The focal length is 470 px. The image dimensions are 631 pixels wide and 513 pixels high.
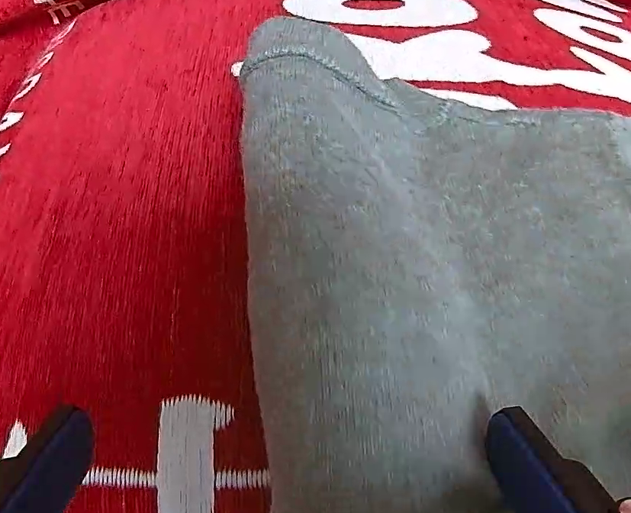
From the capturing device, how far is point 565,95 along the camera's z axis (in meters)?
0.250

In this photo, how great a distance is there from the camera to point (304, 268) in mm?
126

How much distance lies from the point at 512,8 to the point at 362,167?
0.908 ft

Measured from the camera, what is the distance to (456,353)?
0.392 ft

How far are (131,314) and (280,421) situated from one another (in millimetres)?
88

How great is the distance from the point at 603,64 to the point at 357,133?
25.4 centimetres

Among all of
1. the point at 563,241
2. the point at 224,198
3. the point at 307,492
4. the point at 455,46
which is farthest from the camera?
the point at 455,46

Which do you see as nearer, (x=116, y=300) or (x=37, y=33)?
(x=116, y=300)

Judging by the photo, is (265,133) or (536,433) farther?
(265,133)

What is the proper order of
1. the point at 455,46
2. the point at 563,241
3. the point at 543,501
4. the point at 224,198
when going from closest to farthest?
1. the point at 543,501
2. the point at 563,241
3. the point at 224,198
4. the point at 455,46

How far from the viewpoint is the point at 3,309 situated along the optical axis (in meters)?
0.174

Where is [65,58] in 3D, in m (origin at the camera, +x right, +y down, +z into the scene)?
(-0.178, -0.146, 0.285)

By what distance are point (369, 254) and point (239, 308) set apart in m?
0.063

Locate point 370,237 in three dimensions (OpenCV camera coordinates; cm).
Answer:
(1.6, -0.5, 13.3)

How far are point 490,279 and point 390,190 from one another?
42mm

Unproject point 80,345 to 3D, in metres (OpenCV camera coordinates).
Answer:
(-0.091, 0.034, 0.164)

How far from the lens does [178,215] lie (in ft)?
0.636

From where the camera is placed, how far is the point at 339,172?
144 mm

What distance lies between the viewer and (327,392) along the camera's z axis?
0.359ft

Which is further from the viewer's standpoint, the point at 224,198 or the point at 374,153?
the point at 224,198

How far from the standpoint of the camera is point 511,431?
0.312 feet

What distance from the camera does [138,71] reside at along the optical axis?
0.846ft

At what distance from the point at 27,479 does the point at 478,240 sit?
0.467 ft
